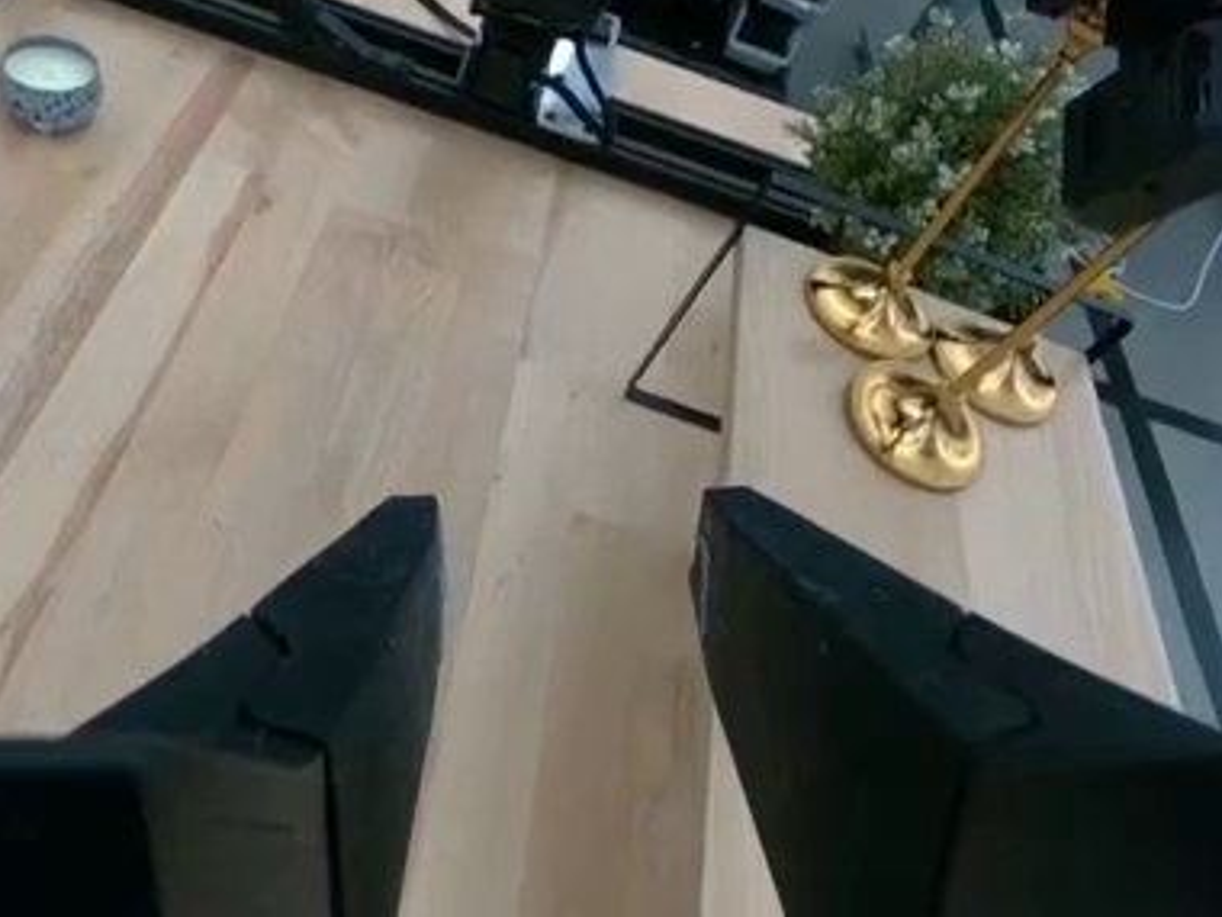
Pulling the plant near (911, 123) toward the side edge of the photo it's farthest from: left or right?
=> left
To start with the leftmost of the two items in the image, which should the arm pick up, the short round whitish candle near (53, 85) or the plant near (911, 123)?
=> the short round whitish candle
